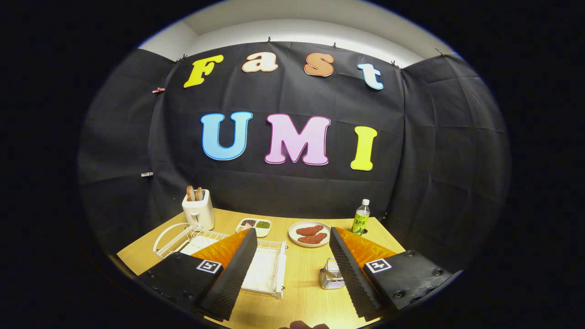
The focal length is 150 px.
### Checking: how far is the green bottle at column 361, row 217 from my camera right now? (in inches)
Close to 21.6 in.

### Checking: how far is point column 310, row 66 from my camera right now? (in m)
Depth: 0.728 m.

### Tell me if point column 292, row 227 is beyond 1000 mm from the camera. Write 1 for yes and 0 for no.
0

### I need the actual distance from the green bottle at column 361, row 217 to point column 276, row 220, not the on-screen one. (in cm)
My estimate is 41.8 cm.

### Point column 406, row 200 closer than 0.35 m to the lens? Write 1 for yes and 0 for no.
0

